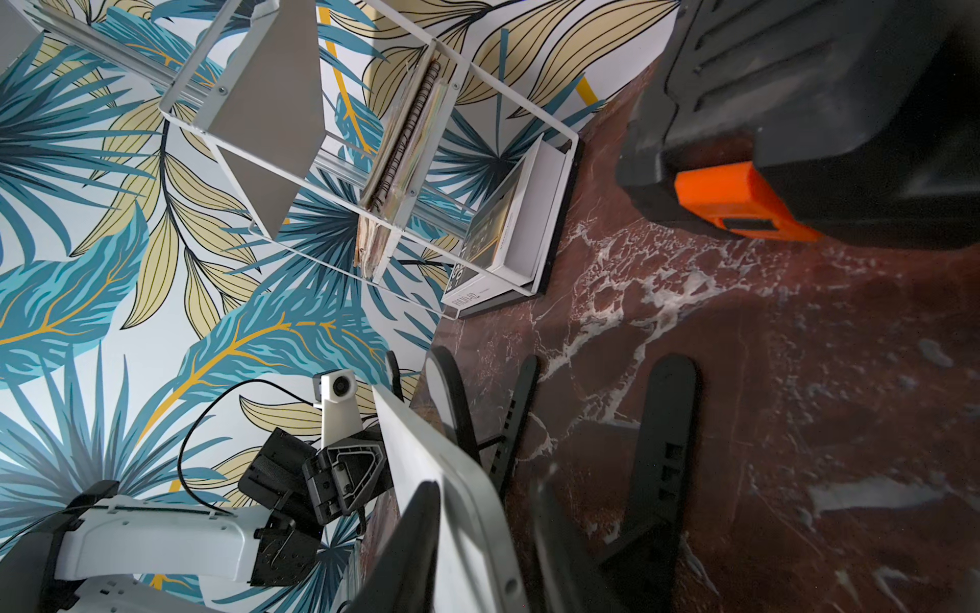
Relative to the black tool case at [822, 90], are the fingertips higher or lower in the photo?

lower

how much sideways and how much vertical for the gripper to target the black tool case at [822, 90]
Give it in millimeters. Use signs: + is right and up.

97, 94

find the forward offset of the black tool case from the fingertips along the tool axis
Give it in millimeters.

52

